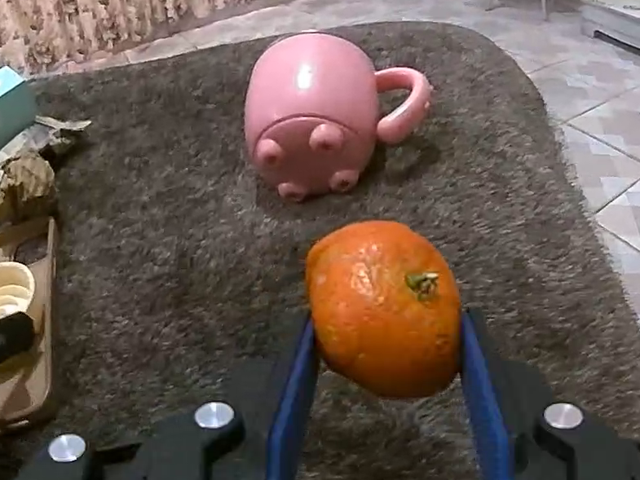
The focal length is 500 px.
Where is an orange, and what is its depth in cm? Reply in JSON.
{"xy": [381, 289], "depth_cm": 10.6}
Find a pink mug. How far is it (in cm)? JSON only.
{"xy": [313, 124], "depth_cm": 24.0}
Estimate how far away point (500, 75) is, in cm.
38.5
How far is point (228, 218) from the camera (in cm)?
25.8
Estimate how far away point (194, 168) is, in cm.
29.9
